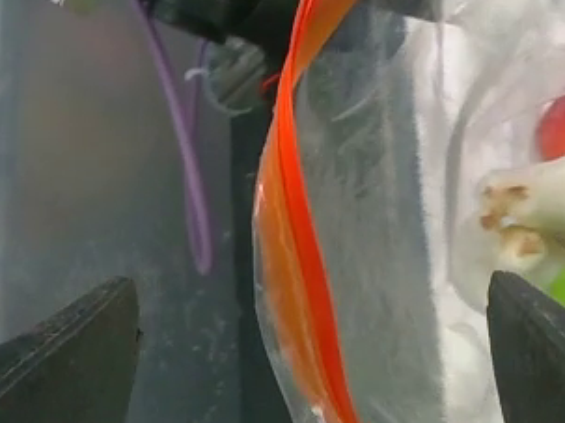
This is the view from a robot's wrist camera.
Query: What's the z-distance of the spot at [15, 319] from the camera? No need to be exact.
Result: approx. 71 centimeters
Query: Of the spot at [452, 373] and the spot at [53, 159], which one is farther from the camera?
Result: the spot at [53, 159]
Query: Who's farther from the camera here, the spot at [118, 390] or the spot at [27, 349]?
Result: the spot at [118, 390]
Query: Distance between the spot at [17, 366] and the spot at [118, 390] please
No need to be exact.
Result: approx. 4 centimeters
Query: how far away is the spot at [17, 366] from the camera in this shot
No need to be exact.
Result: approx. 10 centimeters
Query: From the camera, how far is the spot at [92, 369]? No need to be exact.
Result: approx. 12 centimeters
